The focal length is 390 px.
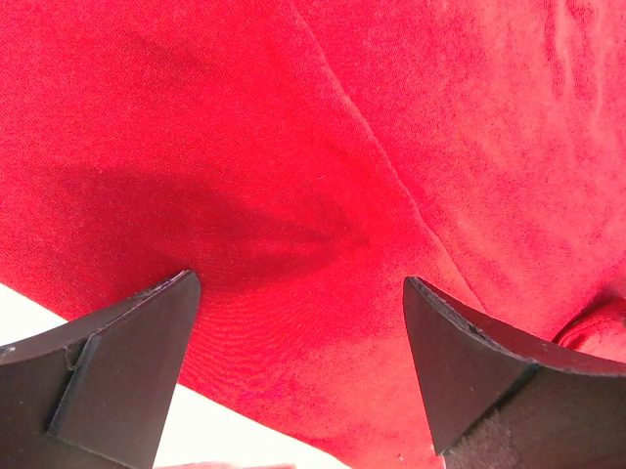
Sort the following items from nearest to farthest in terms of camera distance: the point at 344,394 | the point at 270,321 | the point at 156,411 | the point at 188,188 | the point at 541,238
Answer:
the point at 156,411 < the point at 188,188 < the point at 270,321 < the point at 344,394 < the point at 541,238

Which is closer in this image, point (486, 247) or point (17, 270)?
point (17, 270)

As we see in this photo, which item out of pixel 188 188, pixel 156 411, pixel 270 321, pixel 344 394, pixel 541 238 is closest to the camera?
pixel 156 411

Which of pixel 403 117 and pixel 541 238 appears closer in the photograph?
pixel 403 117

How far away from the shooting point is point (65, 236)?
11.9 centimetres

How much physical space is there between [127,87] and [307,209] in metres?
0.075

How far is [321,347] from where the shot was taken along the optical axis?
16.9cm

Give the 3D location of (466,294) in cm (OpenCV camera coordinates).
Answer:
(7.9, 2.8, 19.4)

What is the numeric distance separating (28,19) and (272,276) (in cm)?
10.9

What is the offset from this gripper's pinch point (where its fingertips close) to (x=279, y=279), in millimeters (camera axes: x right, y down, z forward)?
(-8, -1, 7)

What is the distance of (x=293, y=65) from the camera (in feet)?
0.438

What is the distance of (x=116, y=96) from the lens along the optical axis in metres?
0.121

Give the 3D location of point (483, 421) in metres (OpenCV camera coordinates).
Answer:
(0.036, 0.038, 0.079)

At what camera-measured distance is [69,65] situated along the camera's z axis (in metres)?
0.113

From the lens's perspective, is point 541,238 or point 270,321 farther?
point 541,238

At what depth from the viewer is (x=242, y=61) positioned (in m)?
0.129

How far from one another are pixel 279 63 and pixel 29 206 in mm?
91

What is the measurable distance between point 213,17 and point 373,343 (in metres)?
0.144

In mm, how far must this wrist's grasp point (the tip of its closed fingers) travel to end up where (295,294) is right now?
13

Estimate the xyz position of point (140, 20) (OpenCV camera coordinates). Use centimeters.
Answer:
(-5.1, -6.5, 11.3)

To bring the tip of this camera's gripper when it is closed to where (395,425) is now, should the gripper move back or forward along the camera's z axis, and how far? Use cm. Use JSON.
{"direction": "forward", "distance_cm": 5.4}

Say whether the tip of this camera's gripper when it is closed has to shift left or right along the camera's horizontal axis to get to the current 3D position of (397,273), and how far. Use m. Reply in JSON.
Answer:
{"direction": "right", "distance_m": 0.044}

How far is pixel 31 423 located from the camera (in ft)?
0.211

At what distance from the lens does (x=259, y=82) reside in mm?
134

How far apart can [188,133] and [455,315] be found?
0.101 meters

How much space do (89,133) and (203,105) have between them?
37 mm

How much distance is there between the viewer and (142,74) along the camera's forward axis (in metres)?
0.122
